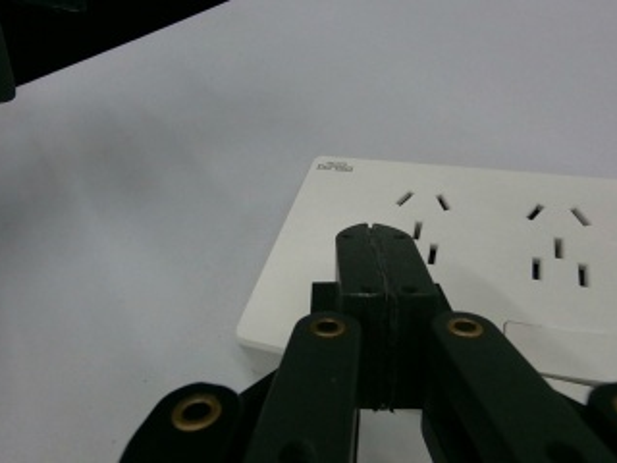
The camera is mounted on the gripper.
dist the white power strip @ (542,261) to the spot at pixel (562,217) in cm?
2.0
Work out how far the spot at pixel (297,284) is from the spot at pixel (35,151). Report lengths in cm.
21.9
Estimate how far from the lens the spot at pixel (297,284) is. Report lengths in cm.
13.7
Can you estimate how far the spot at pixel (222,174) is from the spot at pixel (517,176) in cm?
13.9
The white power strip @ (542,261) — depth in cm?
12.4
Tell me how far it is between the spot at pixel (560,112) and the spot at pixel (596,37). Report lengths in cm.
7.9
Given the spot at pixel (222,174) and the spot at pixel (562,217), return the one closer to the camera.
spot at pixel (562,217)
